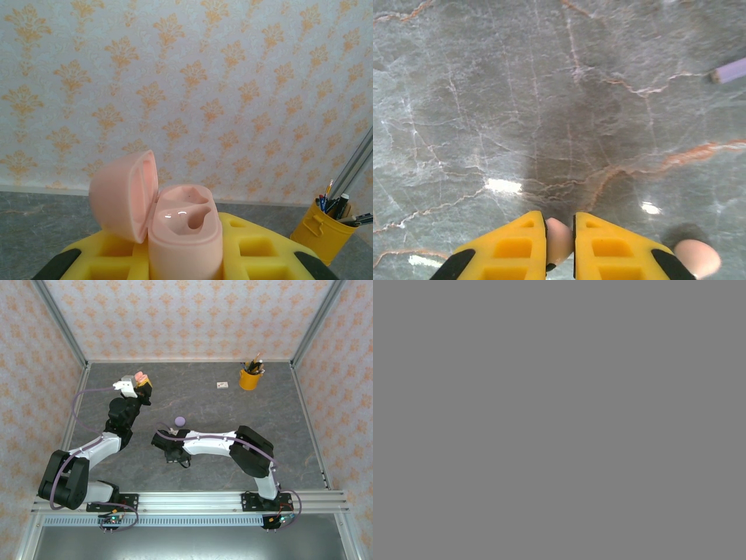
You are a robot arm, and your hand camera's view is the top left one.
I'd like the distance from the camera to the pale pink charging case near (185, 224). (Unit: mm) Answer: It's roughly 71 mm from the lens.
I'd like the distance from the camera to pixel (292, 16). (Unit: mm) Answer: It's roughly 471 mm from the lens.
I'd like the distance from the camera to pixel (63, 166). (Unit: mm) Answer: It's roughly 462 mm from the lens.
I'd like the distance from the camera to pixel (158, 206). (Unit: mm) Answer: It's roughly 71 mm from the lens.
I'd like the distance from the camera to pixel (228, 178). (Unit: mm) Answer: It's roughly 618 mm from the lens.
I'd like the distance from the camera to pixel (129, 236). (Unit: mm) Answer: It's roughly 61 mm from the lens.
